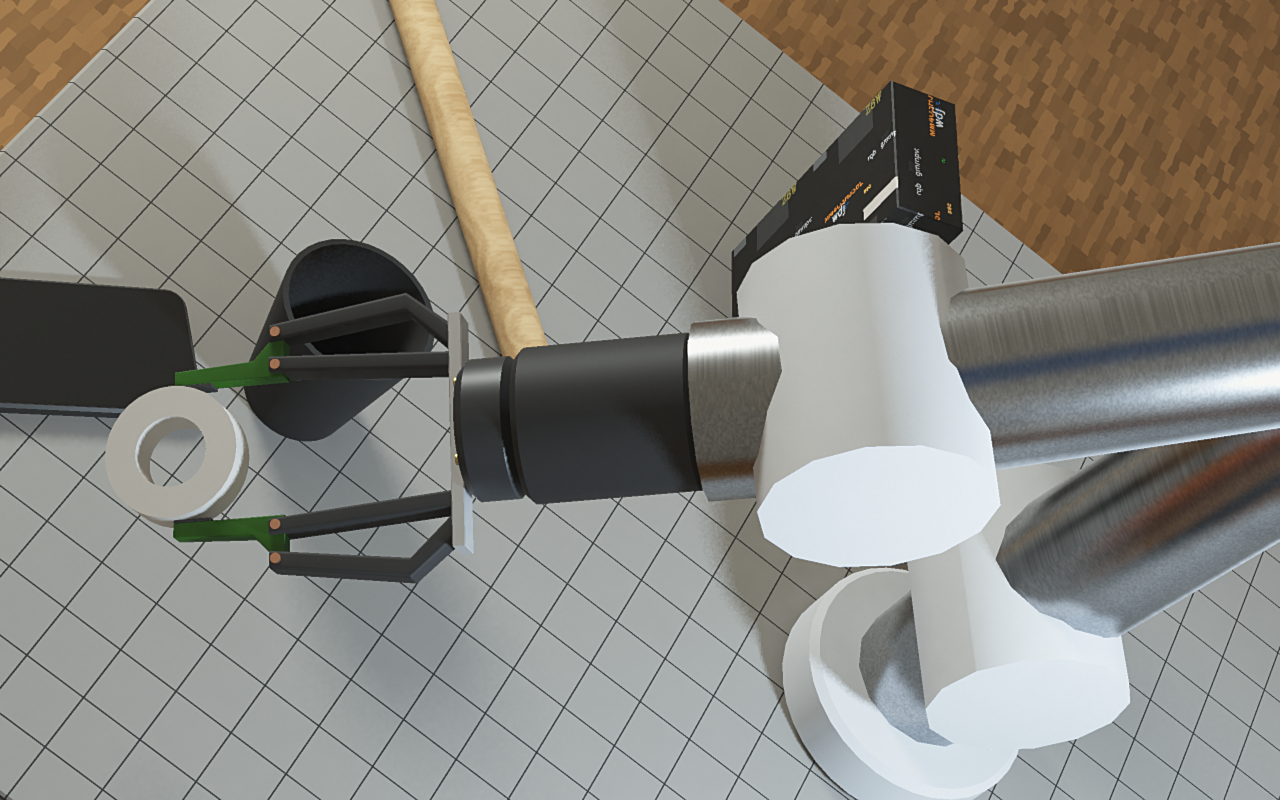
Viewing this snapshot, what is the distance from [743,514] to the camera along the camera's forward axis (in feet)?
4.929

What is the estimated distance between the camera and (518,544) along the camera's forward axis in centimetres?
142.0

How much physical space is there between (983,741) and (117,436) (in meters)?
0.464

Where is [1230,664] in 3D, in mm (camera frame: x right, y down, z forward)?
(343, 154, 1624)

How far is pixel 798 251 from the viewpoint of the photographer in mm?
1170

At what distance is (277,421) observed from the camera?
4.505ft

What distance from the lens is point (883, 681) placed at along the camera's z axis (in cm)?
142.3

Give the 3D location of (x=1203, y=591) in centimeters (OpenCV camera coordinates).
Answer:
(33.1, 11.3, 164.4)

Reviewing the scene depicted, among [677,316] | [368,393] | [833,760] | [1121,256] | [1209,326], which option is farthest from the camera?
[1121,256]

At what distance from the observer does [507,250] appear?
148.2cm

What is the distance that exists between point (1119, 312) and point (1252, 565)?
0.569 meters

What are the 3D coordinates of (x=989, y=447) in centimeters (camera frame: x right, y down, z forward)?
(14.3, 1.9, 114.4)

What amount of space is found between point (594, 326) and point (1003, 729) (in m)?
0.317

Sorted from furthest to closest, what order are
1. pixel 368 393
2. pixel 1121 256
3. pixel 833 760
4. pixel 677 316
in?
pixel 1121 256
pixel 677 316
pixel 833 760
pixel 368 393

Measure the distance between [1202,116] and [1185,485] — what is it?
1943 mm

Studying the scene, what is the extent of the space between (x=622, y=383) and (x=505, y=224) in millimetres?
343

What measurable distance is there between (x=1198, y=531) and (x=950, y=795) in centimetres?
23.3

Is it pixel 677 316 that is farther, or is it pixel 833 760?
pixel 677 316

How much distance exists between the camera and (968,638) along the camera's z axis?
4.403 feet

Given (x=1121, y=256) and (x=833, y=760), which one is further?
(x=1121, y=256)

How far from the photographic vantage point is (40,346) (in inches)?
52.43

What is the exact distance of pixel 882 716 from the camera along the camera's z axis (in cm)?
143.1

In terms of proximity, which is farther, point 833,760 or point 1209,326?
point 833,760
